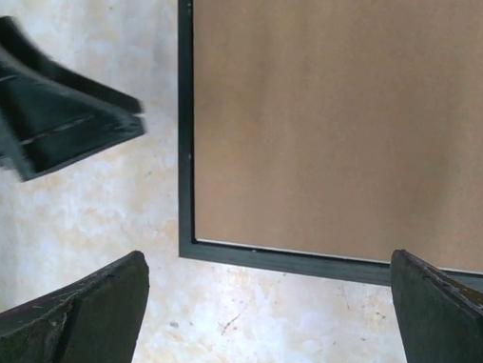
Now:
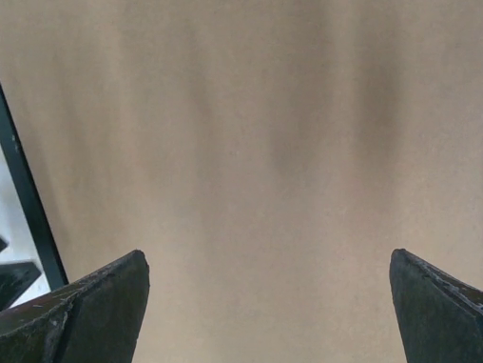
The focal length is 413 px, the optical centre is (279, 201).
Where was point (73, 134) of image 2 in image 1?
[231, 10]
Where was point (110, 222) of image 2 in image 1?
[241, 83]
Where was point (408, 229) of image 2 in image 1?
out of view
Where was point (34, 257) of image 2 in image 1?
[171, 112]
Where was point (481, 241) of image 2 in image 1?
out of view
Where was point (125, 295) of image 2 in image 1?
on the gripper
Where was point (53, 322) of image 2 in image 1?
on the gripper
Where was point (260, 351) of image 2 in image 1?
[340, 209]
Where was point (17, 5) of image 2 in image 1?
out of view
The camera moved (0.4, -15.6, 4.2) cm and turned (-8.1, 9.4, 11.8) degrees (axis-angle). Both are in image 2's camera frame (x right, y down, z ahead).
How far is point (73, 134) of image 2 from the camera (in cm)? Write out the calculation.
Same point in image 1: (231, 10)
Lens distortion: small
With the camera's turn undone = (231, 10) rotated by (8.1, -9.4, -11.8) degrees = (104, -53)
Shift in y = -53 - 134 = -187 px
Pixels from centre = -53 - 201 = -254 px
Depth = (focal length × move down - pixels from centre × move ahead) / shift = (413 × (-15.6) - (-254) × 4.2) / (-187) = (-6442.8 - (-1066.8)) / (-187) = -5376 / (-187) = 28.7 cm
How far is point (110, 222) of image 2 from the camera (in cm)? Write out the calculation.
Same point in image 1: (241, 83)
Lens distortion: small
With the camera's turn undone = (241, 83) rotated by (8.1, -9.4, -11.8) degrees = (135, 30)
Shift in y = 30 - 222 = -192 px
Pixels from centre = 30 - 201 = -171 px
Depth = (focal length × move down - pixels from centre × move ahead) / shift = (413 × (-15.6) - (-171) × 4.2) / (-192) = (-6442.8 - (-718.2)) / (-192) = -5724.6 / (-192) = 29.8 cm
